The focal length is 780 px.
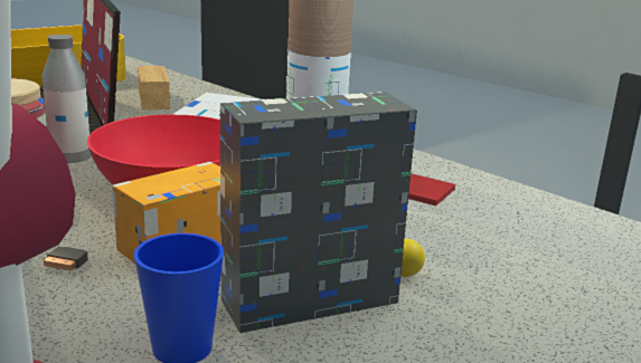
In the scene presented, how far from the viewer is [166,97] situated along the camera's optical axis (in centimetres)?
131.3

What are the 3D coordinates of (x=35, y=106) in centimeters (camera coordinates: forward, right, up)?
(97.2, -35.1, 9.2)

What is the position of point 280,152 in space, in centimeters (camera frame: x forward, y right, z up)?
(65.1, -3.4, 2.4)

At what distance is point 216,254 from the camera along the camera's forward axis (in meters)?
0.66

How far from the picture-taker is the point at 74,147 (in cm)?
106.7

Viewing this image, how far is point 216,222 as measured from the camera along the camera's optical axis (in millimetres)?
840

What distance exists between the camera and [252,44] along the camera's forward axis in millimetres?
2775

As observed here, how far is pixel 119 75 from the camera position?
4.806 feet

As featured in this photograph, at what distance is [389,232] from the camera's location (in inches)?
28.62

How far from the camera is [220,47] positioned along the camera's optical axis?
113.97 inches

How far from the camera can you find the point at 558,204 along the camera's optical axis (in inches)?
39.93

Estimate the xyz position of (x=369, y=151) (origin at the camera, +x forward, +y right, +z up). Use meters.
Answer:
(0.685, 0.044, 0.027)
